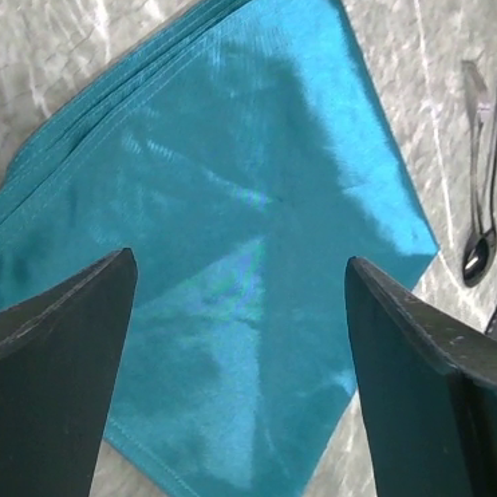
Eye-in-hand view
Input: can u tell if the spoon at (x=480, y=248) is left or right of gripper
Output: Right.
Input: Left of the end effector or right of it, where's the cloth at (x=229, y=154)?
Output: Left.
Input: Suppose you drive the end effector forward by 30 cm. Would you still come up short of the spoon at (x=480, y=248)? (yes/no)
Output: No.
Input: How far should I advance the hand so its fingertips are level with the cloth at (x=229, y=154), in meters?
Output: Approx. 0.110 m.
